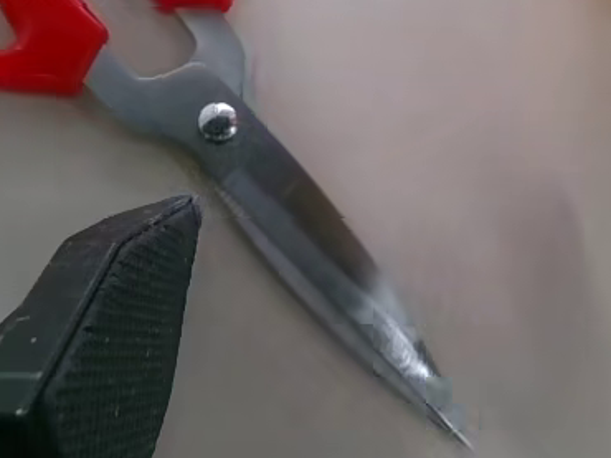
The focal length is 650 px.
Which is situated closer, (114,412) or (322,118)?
(114,412)

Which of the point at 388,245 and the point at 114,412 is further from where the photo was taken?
the point at 388,245

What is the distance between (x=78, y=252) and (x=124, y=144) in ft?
0.115

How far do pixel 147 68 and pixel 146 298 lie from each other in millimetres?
43

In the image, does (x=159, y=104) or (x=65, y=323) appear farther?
(x=159, y=104)

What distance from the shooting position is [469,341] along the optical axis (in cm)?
11.0

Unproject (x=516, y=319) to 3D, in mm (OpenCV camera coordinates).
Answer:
(37, 16, 112)

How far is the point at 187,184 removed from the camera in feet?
0.356

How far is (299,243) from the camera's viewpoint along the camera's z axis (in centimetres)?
10.5

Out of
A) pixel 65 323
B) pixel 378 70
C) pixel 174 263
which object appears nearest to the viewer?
pixel 65 323

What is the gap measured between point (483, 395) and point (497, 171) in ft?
0.132

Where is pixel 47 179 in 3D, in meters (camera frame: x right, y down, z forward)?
(-0.039, -0.008, 0.103)

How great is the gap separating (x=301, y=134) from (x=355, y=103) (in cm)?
1.2

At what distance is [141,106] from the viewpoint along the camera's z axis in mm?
104

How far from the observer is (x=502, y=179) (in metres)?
0.117

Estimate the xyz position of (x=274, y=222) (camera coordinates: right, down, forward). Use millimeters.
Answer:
(-5, -1, 105)

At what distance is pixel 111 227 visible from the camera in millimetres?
82

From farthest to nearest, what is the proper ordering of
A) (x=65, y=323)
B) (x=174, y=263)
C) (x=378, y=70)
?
(x=378, y=70)
(x=174, y=263)
(x=65, y=323)

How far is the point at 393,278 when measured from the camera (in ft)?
0.358

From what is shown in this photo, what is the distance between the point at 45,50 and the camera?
102 mm

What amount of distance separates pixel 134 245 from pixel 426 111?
0.062 metres

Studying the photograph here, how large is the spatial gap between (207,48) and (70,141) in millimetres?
26

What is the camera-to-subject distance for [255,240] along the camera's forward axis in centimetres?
10.6
